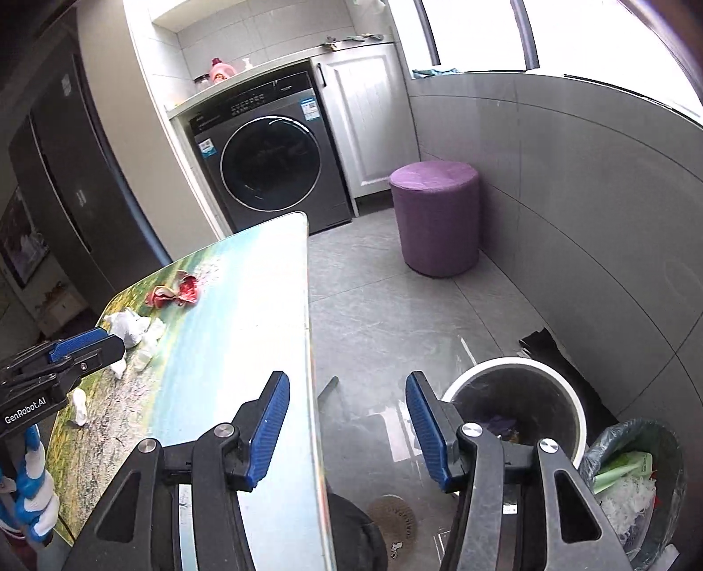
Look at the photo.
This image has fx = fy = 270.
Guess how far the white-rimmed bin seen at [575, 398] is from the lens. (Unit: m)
0.289 m
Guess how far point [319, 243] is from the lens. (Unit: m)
1.344 m
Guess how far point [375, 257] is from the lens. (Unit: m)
1.140 m
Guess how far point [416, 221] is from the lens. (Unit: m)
0.848 m
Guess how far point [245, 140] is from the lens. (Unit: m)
1.060 m
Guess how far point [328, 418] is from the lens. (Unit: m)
0.653 m
